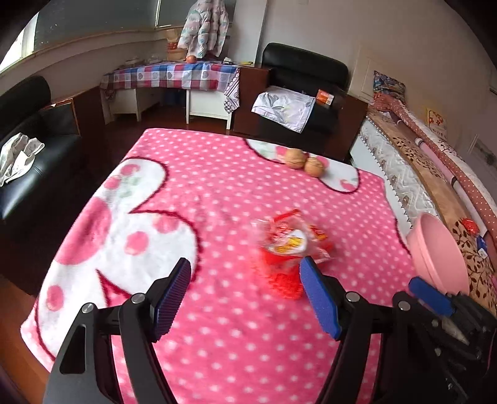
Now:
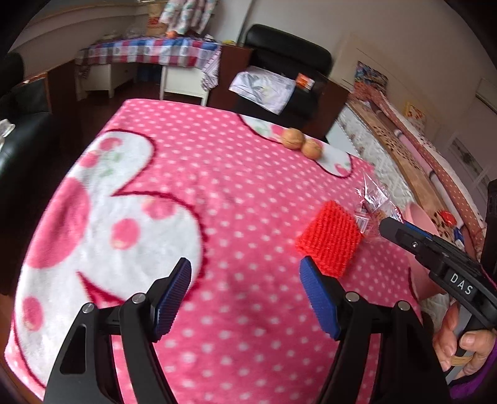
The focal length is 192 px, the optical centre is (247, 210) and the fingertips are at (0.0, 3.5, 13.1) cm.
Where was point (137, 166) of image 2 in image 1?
[151, 188]
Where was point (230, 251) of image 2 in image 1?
[220, 261]
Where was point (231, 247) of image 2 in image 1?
[222, 258]
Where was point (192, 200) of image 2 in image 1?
[193, 218]
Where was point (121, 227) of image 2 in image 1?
[134, 237]
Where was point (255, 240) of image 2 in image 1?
[245, 253]
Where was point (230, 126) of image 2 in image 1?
[236, 151]
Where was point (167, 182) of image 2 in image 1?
[174, 203]
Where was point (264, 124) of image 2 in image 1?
[269, 146]
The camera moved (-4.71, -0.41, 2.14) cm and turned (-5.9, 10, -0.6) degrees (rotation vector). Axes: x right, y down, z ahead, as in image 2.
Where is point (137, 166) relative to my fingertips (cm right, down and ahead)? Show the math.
In image 1: (151, 188)
Lens distortion: too large to triangulate
Estimated depth ≈ 19.4 cm
Right of the camera ≈ -12.8 cm
Down from the camera ≈ -5.2 cm
Offset = (right, down, depth) − fingertips = (-12.8, -5.2, 19.4) − (0.0, 3.5, 13.1) = (-12.8, -8.7, 6.3) cm
Would closing now pinch that exact spot? no
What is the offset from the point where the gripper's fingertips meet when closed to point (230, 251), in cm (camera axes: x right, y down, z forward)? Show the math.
In image 1: (220, 261)
Lens distortion: small
Without the rotation = (220, 261) rotated by (5.9, -10, 0.6) degrees = (185, 241)
Parallax in x = 185 − 230 = -45 px
Pixels from centre = 185 − 247 = -62 px
Depth = (focal length × move right − pixels from centre × move ahead) ÷ parallax = (192 × (-4.71) − (-62) × 2.14) ÷ (-45) = (-904.32 − (-132.68)) ÷ (-45) = -771.64 ÷ (-45) = 17.1 cm
Right of the camera = (x − centre x) × depth ÷ focal length = (230 − 247) × 17.1 ÷ 192 = -1.5 cm
Down from the camera = (y − centre y) × depth ÷ focal length = (251 − 210) × 17.1 ÷ 192 = 3.7 cm
Offset = (right, down, depth) − fingertips = (-1.5, 3.7, 17.1) − (0.0, 3.5, 13.1) = (-1.5, 0.2, 4.0) cm
Would closing now pinch that exact spot? no
